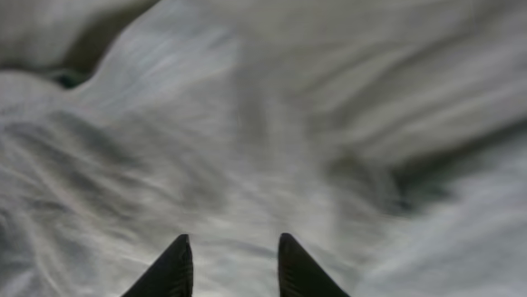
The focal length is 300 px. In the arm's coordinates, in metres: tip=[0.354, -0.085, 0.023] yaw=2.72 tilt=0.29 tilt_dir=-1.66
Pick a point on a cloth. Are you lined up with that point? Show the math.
Cloth: pixel (302, 109)
Going straight down, the gripper lands at: (242, 211)
Gap right in the picture ≈ 0.023 m
Gap up in the picture ≈ 0.043 m
Picture right, in the arm's axes = (cos(yaw), sin(yaw)) = (cos(2.72), sin(2.72)) = (-0.912, 0.409)
Picture up, in the arm's axes = (-sin(yaw), cos(yaw)) = (-0.409, -0.912)
Move = gap right × picture right + gap up × picture up = 0.023 × (-0.912, 0.409) + 0.043 × (-0.409, -0.912) = (-0.039, -0.030) m
Goal = tip + move = (0.354, -0.085) + (-0.039, -0.030) = (0.315, -0.115) m
Distance to move = √((-0.039)² + (-0.030)²) = 0.049 m
Lined up (within 0.02 m)? 0.049 ≥ 0.02, so no
